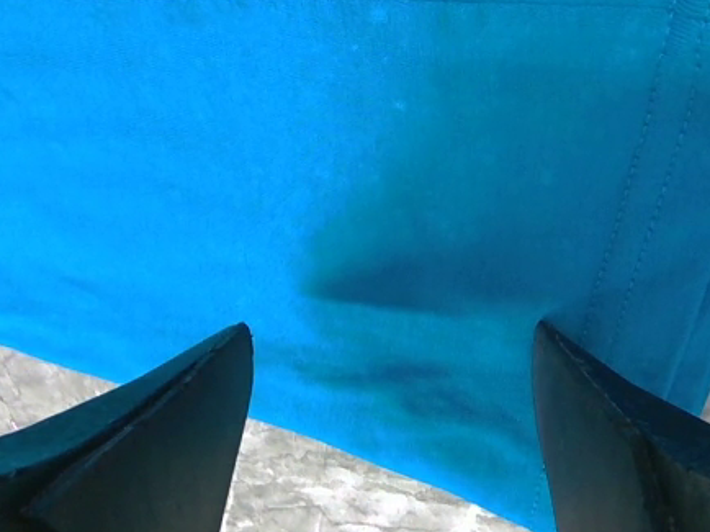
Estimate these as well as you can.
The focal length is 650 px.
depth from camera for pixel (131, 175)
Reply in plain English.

The range from the camera to pixel (131, 175) is 0.173 meters.

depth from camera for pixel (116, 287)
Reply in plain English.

The range from the camera to pixel (116, 287) is 0.196 meters.

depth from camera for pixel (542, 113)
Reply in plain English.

The range from the camera to pixel (542, 113) is 0.123 meters.

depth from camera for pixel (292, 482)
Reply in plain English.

The range from the camera to pixel (292, 482) is 0.211 meters.

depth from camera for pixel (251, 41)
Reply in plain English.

The range from the camera to pixel (251, 41) is 0.141 meters.

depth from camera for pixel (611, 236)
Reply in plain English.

The range from the camera to pixel (611, 236) is 0.127 meters.

